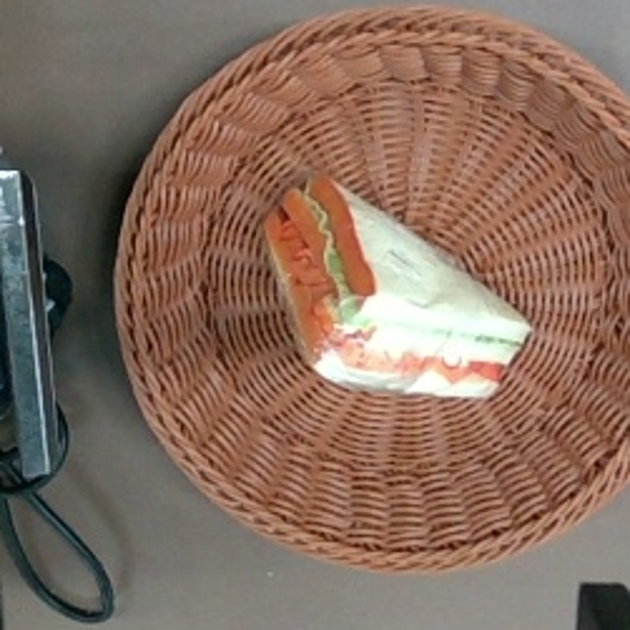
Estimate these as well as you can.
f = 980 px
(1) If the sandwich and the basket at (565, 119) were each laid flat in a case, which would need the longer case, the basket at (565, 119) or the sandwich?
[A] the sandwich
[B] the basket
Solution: B
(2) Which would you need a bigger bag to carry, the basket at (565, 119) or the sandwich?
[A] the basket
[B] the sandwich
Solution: A
